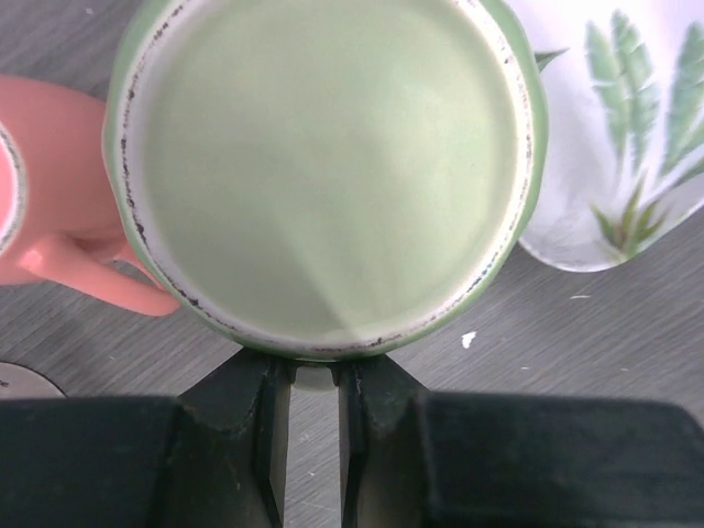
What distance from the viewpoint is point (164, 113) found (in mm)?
73

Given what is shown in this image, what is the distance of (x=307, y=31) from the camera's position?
7.1 centimetres

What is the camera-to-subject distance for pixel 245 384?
0.289 feet

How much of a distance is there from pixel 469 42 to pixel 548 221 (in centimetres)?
19.3

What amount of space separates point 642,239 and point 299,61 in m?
0.229

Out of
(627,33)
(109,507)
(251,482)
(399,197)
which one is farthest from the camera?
(627,33)

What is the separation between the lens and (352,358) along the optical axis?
0.101 m

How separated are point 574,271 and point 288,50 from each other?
0.210m

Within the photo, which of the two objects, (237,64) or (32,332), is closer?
(237,64)

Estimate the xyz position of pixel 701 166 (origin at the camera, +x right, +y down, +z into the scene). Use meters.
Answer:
(0.175, -0.049, 0.249)

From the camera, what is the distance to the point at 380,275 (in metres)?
0.085

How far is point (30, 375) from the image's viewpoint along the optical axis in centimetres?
23.5

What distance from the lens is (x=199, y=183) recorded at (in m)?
0.077

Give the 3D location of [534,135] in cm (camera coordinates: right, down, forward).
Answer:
(3.0, -2.1, 8.1)

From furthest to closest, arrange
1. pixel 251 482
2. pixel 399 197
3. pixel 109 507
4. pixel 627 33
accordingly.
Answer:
pixel 627 33 → pixel 399 197 → pixel 251 482 → pixel 109 507

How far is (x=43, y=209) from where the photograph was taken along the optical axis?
0.137m

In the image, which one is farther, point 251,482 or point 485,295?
point 485,295

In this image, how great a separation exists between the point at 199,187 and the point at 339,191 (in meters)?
0.023

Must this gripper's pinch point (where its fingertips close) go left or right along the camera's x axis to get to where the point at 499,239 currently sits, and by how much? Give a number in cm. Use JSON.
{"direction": "right", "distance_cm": 3.8}

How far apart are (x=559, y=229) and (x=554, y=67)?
79mm

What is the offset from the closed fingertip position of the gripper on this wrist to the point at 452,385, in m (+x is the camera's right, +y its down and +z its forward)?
(0.068, 0.048, 0.116)

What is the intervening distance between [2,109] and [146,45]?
0.093 m

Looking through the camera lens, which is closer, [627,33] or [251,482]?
[251,482]

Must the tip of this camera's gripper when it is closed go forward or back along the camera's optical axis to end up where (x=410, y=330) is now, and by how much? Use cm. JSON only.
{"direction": "back", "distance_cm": 6.0}

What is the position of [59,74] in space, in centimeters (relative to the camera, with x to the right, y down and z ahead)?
(-14.0, -9.1, 21.7)

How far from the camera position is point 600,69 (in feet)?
0.774

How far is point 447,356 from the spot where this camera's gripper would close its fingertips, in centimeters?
13.3
